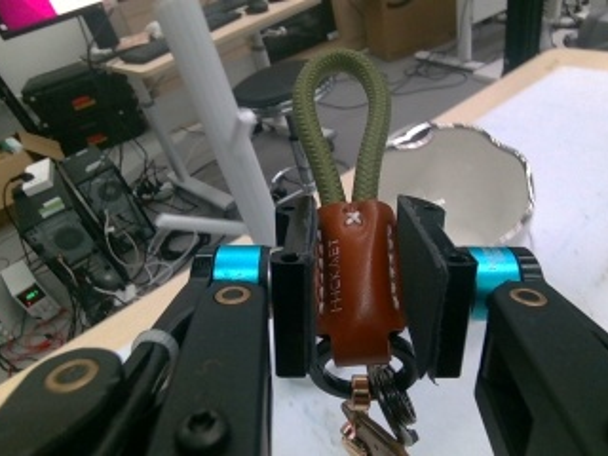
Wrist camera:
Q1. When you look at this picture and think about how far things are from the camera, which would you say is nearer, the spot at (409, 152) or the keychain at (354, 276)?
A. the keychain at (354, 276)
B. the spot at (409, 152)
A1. A

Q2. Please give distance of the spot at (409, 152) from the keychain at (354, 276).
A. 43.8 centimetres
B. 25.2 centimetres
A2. B

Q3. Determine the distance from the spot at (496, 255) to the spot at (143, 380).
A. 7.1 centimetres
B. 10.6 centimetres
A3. A

